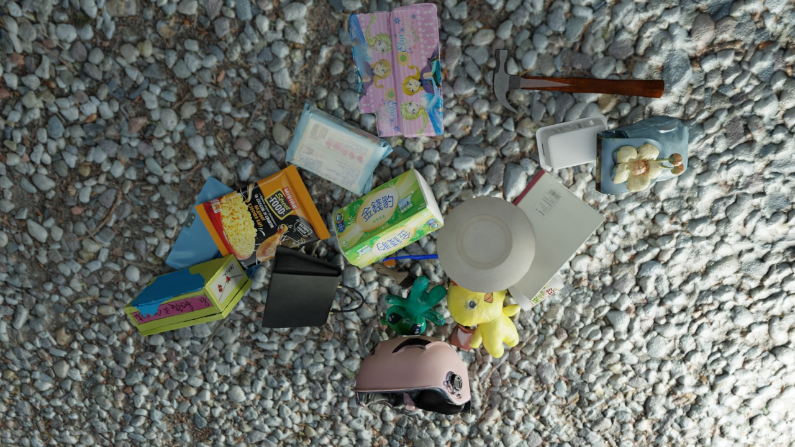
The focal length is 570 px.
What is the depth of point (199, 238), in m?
1.153
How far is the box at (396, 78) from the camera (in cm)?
103.1
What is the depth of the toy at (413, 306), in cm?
116.5
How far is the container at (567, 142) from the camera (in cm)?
104.5
